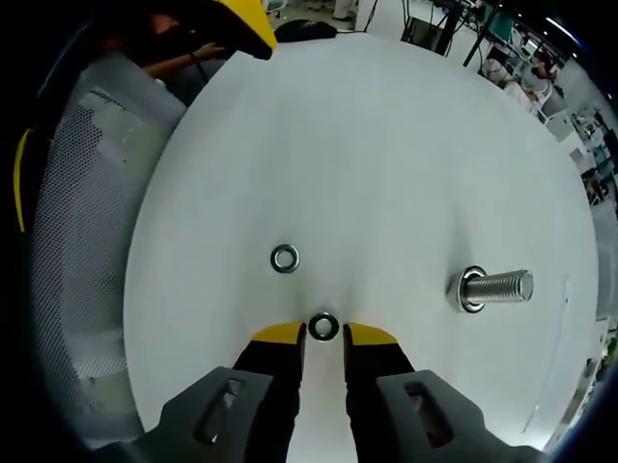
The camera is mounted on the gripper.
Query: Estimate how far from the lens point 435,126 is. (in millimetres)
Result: 167 millimetres
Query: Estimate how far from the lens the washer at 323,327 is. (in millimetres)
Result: 120 millimetres
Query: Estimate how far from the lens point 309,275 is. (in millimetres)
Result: 129 millimetres
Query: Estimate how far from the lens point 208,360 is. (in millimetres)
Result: 112 millimetres
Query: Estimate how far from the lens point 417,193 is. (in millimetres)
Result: 145 millimetres
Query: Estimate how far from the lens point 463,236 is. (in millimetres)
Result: 137 millimetres
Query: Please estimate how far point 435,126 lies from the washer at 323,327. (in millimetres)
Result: 215 millimetres
